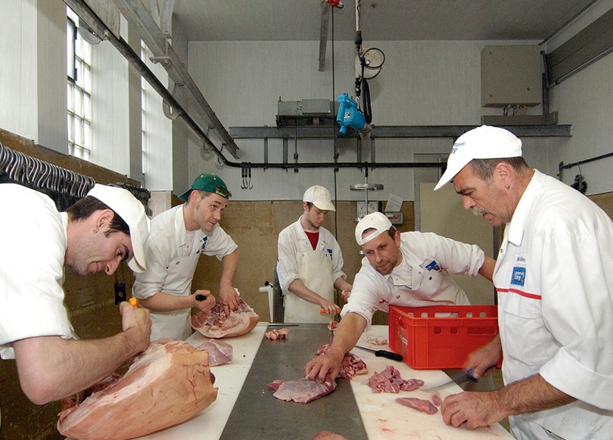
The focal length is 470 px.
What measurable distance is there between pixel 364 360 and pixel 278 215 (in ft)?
13.6

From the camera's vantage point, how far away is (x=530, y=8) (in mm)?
5987

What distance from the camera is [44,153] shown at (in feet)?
9.74

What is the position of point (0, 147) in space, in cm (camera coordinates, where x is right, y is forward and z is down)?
(-141, 215, -33)

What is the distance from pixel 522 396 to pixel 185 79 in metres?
3.83

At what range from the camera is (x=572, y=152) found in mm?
6419

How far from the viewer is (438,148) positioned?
22.4 feet

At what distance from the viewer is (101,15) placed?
276cm

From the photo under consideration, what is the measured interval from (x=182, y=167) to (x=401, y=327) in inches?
173

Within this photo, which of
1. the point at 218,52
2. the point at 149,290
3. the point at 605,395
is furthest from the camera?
the point at 218,52

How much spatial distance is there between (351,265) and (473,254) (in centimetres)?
337

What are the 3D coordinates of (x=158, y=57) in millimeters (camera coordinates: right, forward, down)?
(-1172, 3716, -1285)

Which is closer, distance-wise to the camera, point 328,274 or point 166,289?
point 166,289

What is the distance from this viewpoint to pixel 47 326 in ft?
4.42

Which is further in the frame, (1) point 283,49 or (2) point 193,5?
(1) point 283,49

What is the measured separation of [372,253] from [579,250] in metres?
1.51

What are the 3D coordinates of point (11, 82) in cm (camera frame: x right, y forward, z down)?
(-186, 293, -87)

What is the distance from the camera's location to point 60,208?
111 inches

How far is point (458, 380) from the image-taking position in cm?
230

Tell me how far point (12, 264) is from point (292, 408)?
3.96 ft

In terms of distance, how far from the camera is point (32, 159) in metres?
2.40

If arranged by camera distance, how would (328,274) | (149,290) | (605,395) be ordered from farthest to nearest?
(328,274)
(149,290)
(605,395)

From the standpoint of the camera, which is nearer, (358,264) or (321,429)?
(321,429)
